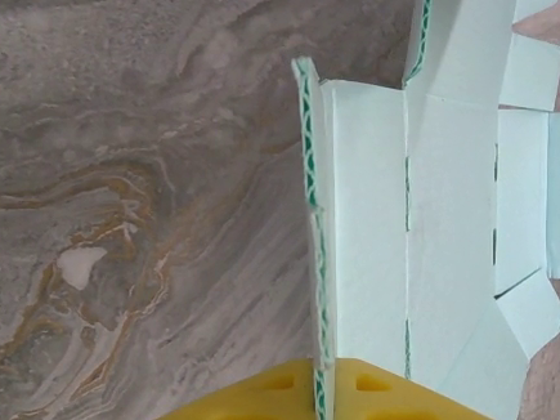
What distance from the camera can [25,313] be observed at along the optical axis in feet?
0.784

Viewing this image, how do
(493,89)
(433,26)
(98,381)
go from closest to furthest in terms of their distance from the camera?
(433,26), (493,89), (98,381)

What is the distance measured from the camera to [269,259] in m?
0.262

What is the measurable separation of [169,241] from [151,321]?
0.039m

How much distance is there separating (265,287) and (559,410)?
17.9cm

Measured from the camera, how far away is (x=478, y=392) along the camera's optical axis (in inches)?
7.79

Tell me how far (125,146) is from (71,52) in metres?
0.057

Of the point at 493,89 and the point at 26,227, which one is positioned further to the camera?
the point at 26,227

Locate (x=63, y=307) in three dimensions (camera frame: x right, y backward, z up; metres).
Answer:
(-0.100, -0.242, -0.045)

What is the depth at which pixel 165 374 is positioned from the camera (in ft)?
0.800

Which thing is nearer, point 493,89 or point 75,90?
point 493,89

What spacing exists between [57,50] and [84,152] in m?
0.056

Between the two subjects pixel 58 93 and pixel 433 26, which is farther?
pixel 58 93

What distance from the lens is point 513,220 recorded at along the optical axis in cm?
24.4

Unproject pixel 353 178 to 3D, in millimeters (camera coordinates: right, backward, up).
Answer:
(16, -106, 7)

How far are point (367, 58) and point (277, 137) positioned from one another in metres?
0.075

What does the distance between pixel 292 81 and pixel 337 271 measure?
197 millimetres

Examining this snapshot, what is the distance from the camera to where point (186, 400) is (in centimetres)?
24.3

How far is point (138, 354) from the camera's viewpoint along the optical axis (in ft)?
0.799

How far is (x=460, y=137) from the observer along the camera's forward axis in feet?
0.536

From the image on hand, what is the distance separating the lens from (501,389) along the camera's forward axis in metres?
0.223

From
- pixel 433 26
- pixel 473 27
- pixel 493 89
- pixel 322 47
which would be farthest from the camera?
pixel 322 47

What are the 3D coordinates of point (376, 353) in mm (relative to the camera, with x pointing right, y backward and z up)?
(24, -122, -35)
